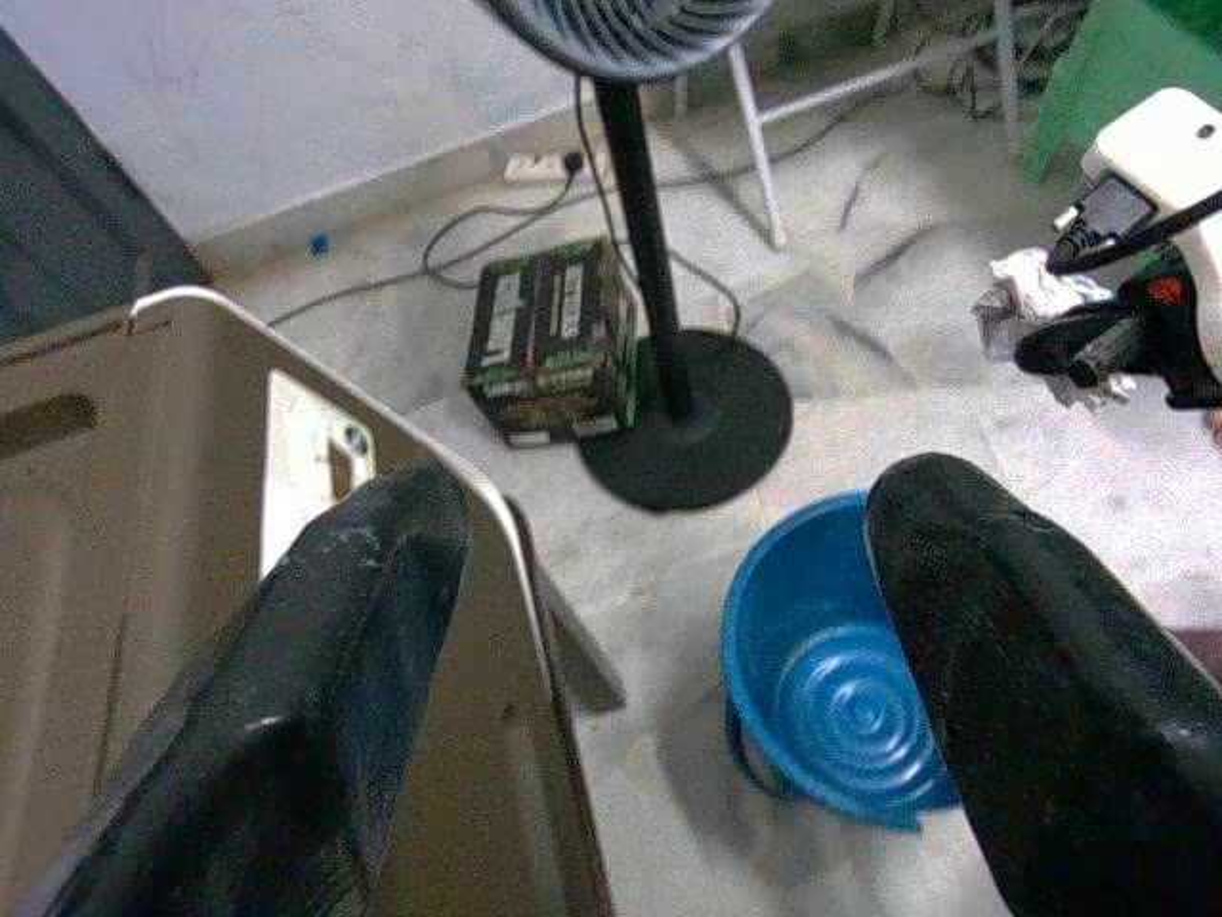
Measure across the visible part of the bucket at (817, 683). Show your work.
Physical span ≈ 24.2 cm
Endpoints: (772, 528), (857, 820)
Span in pixels = √((857 − 772)² + (820 − 528)²) = 304 px
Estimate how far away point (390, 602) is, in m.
0.071
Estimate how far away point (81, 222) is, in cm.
103.5
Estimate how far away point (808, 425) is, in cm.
98.6
